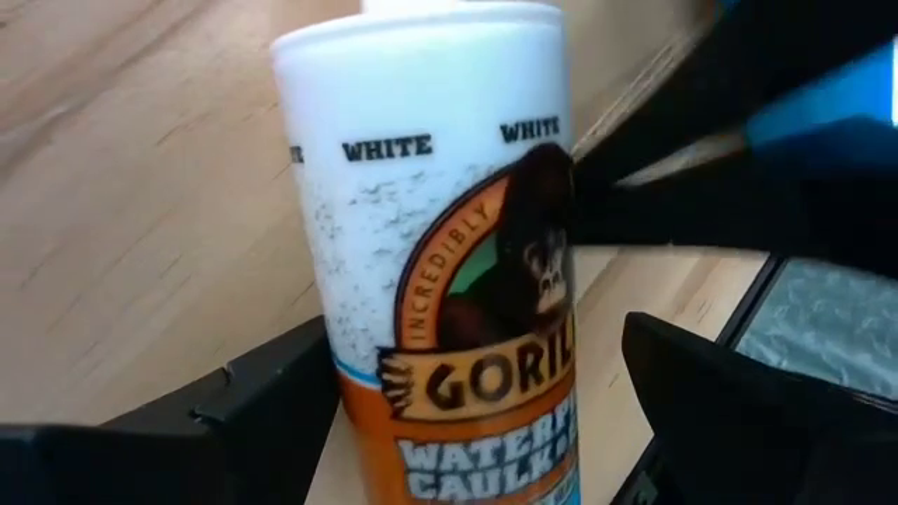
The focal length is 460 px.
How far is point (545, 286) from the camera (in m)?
0.08
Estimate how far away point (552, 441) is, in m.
0.08
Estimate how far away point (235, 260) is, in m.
0.08
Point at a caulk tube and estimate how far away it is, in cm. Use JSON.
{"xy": [425, 97], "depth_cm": 6.3}
